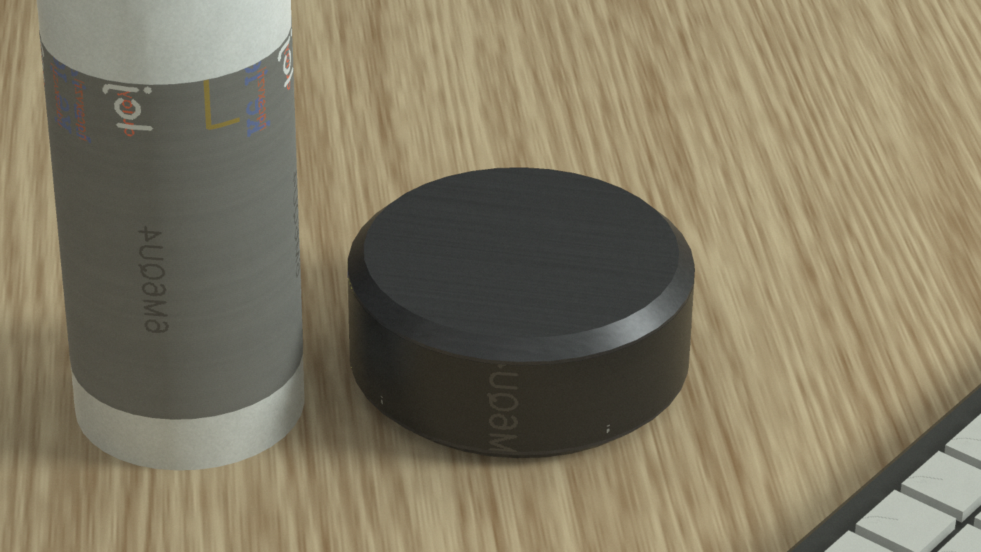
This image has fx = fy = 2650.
the can near <520, 312> camera depth (centimeters)	62.3
width of the can near <520, 312> in scene (centimeters)	8.3
